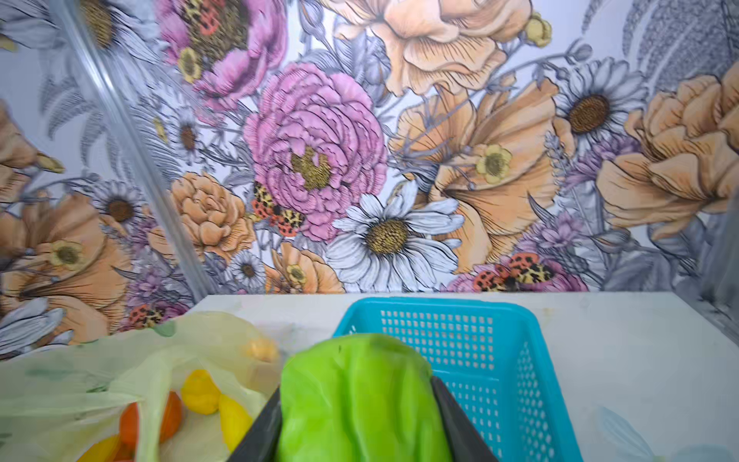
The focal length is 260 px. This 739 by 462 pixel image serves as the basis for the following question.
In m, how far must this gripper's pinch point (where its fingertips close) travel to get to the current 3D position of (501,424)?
0.33

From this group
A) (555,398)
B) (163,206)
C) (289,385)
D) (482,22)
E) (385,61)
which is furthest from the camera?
(163,206)

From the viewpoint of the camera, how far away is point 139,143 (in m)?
0.69

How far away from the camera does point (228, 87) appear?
569mm

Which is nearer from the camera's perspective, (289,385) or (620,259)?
(289,385)

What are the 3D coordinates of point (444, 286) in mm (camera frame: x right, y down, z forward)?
(192, 92, 606)

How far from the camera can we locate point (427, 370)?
8.9 centimetres

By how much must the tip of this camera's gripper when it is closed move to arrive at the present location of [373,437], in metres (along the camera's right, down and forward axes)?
(0.004, -0.004, -0.028)

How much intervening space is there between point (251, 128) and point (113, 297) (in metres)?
0.52

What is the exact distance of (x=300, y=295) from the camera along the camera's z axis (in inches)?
27.63

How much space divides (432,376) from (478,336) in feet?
1.07

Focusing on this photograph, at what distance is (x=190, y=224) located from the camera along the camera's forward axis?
30.35 inches

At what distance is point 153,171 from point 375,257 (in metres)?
0.66

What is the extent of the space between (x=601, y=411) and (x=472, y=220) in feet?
1.06

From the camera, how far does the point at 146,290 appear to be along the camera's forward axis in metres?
0.71

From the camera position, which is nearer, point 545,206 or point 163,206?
point 545,206

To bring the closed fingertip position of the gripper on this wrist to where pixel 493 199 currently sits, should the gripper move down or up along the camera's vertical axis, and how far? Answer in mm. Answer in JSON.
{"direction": "up", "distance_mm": 131}

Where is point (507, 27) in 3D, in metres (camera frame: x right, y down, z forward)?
(0.222, -0.313, 0.397)

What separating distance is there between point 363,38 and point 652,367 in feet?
2.10

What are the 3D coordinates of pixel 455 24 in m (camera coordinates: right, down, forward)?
(0.149, -0.330, 0.415)

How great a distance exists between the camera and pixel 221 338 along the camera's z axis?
372mm

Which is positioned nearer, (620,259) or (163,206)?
(620,259)

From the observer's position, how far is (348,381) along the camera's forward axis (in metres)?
0.08

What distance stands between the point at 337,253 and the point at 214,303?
41.8 centimetres

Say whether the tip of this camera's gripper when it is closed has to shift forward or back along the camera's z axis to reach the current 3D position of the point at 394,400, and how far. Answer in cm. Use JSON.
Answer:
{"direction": "back", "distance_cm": 2.0}

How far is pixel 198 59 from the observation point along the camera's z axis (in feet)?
1.85

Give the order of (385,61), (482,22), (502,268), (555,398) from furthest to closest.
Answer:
(502,268), (385,61), (482,22), (555,398)
